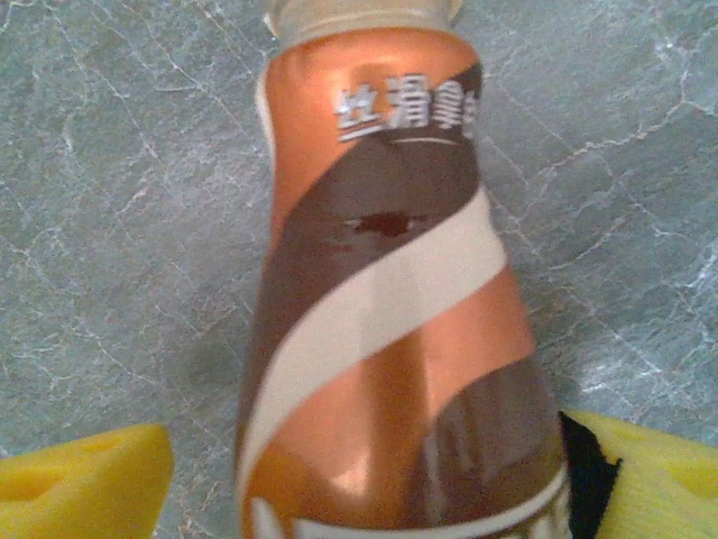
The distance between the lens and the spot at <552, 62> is nine centimetres.
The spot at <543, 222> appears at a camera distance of ten centimetres.
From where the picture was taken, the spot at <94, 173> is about ten centimetres away.
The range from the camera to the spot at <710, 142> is nine centimetres.
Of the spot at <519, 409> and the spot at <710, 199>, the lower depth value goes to the spot at <519, 409>.
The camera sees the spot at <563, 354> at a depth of ten centimetres.
